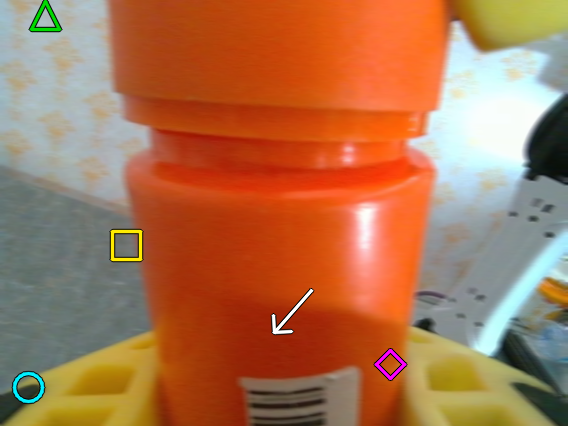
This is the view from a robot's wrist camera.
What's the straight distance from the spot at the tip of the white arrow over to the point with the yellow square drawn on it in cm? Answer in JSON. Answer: {"estimate_cm": 55.7}
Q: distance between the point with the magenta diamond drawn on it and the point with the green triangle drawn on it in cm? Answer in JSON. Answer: {"estimate_cm": 71.3}
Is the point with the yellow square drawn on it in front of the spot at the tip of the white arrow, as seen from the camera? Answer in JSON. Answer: {"estimate": false}
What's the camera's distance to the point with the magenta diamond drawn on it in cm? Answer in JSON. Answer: {"estimate_cm": 6.1}
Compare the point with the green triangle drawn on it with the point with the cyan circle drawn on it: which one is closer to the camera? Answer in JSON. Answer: {"estimate": "point with the cyan circle drawn on it"}
